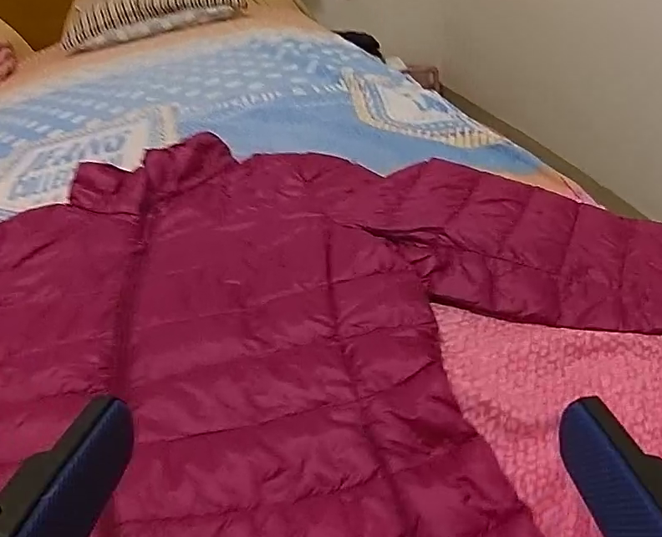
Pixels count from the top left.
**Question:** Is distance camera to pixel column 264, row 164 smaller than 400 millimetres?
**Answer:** no

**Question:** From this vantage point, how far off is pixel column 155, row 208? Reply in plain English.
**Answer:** Close to 484 millimetres.

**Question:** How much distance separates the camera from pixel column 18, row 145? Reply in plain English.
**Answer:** 756 millimetres or so.

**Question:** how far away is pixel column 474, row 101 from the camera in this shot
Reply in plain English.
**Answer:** I'd say 2025 millimetres.

